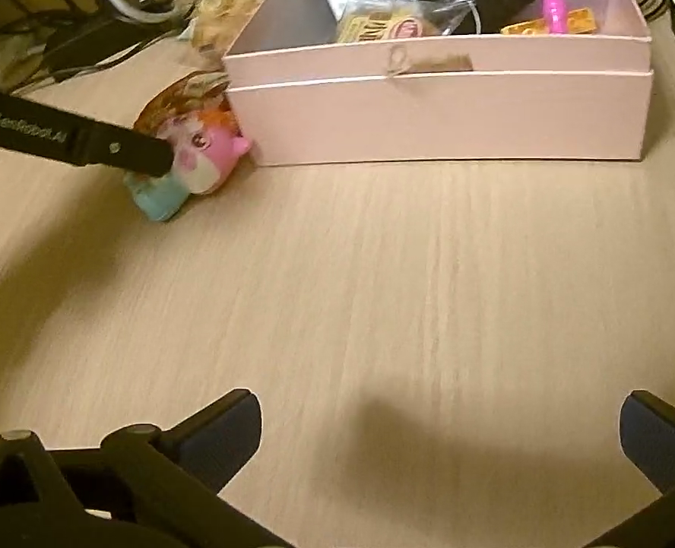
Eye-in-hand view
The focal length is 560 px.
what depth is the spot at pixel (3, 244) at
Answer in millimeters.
320
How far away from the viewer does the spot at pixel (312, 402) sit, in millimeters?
208
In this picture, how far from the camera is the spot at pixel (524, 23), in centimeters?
30.8
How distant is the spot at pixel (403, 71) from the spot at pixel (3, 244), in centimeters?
26.6
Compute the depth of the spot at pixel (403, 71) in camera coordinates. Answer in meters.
0.239
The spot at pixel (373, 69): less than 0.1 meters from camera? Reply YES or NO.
NO
